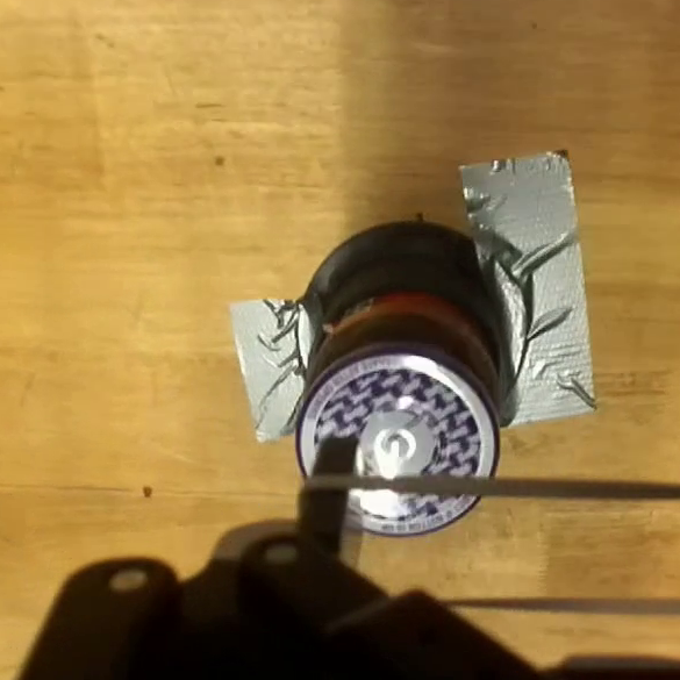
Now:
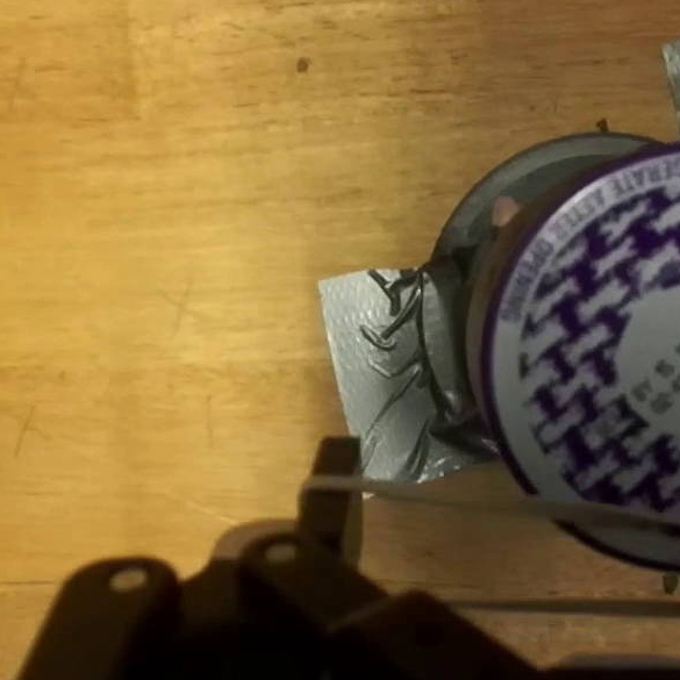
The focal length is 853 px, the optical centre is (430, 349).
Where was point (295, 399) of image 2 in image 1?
[212, 378]
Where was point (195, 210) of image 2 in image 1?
[145, 252]
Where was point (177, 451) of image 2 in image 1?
[133, 407]
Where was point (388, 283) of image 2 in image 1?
[276, 308]
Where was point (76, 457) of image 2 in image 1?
[63, 407]
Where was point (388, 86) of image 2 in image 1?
[278, 180]
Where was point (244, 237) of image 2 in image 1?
[179, 272]
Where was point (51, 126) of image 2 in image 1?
[42, 188]
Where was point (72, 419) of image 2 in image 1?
[60, 382]
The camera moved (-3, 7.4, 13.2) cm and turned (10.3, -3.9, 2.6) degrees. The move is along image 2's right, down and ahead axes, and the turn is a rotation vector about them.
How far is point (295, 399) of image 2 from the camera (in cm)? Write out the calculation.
In image 1: (212, 378)
Lens distortion: small
Without the rotation = (212, 378) rotated by (-10.3, 3.9, -2.6) degrees = (274, 541)
Shift in y = 541 - 399 = 142 px
Pixels from centre = 541 - 349 = 192 px
Depth = (focal length × move down - pixels from centre × move ahead) / shift = (853 × 7.4 - 192 × 13.2) / 142 = (6312.2 - 2534.4) / 142 = 3777.8 / 142 = 26.6 cm
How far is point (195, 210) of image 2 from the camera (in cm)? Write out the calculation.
In image 1: (145, 252)
Lens distortion: small
Without the rotation = (145, 252) rotated by (-10.3, 3.9, -2.6) degrees = (208, 418)
Shift in y = 418 - 210 = 208 px
Pixels from centre = 418 - 349 = 69 px
Depth = (focal length × move down - pixels from centre × move ahead) / shift = (853 × 7.4 - 69 × 13.2) / 208 = (6312.2 - 910.8) / 208 = 5401.4 / 208 = 26.0 cm
